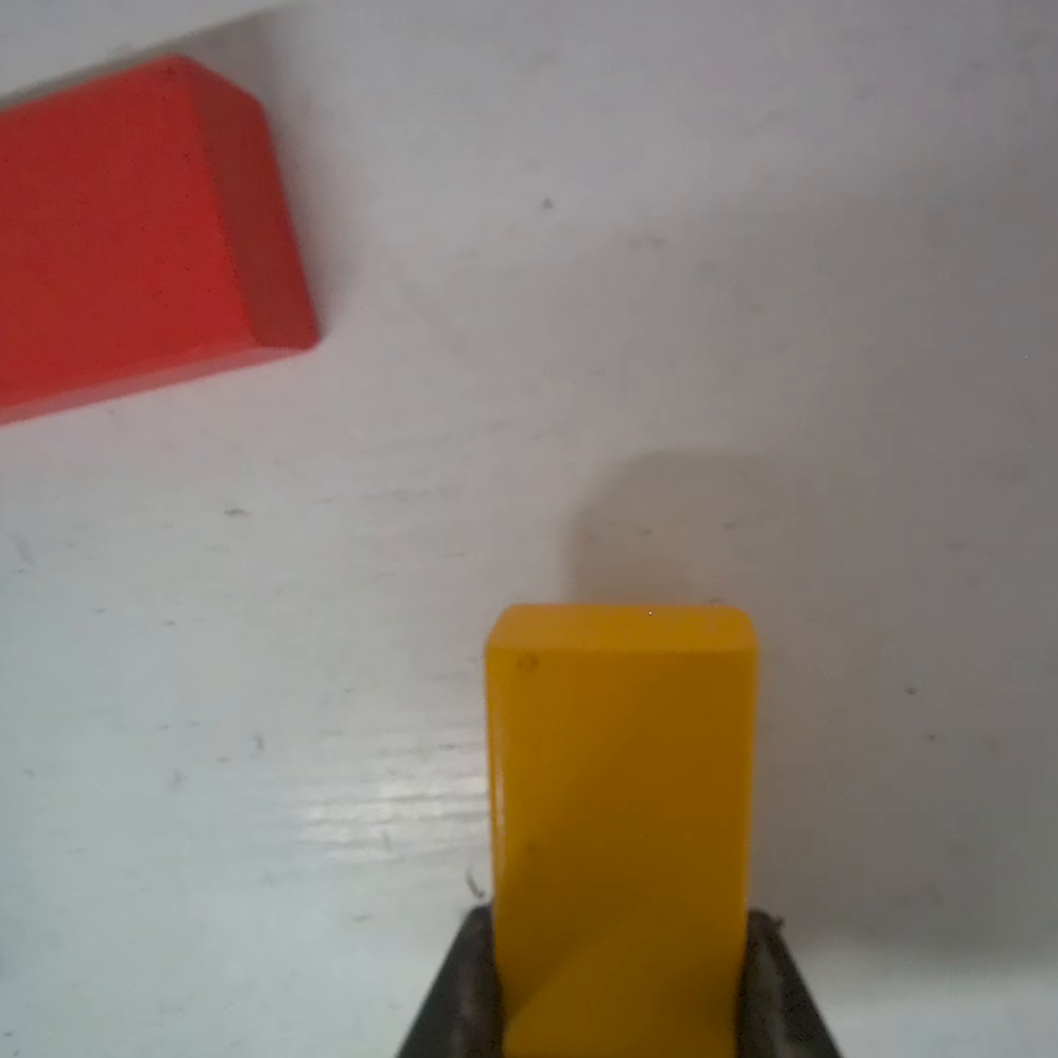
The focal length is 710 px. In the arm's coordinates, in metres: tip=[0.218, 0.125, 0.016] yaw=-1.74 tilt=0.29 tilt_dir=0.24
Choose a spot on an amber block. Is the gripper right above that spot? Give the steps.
Amber block: pixel (622, 796)
Spot straight below the gripper: (645, 957)
Error right in the image ≈ -0.002 m
Error up in the image ≈ 0.029 m
Image right, in the arm's axes = (cos(yaw), sin(yaw)) = (cos(-1.74), sin(-1.74)) = (-0.168, -0.986)
Image up, in the arm's axes = (-sin(yaw), cos(yaw)) = (0.986, -0.168)
Move = error right * image right + error up * image up = -0.002 * (-0.168, -0.986) + 0.029 * (0.986, -0.168) = (0.029, -0.003) m
Target = tip + move = (0.218, 0.125) + (0.029, -0.003) = (0.247, 0.122) m
Length of the move = sqrt(0.029^2 + (-0.003)^2) = 0.029 m
Lined up (within 0.02 m)? 0.029 >= 0.02, so no
